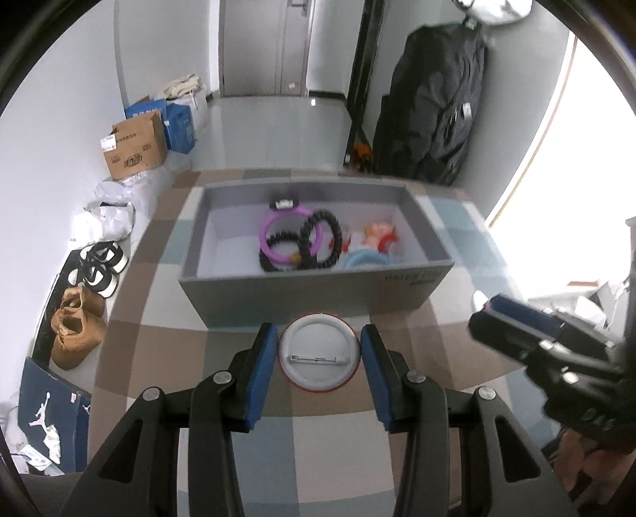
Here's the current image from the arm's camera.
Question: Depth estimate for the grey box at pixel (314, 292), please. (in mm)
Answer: 151 mm from the camera.

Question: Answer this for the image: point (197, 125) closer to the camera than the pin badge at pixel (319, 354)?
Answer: No.

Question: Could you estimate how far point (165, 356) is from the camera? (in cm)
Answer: About 15.0 cm from the camera.

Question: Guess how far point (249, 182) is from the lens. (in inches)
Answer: Roughly 7.3 in from the viewpoint.

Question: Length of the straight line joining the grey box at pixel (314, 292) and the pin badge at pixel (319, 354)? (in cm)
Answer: It comes to 4.5 cm.

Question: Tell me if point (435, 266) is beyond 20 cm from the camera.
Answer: No.

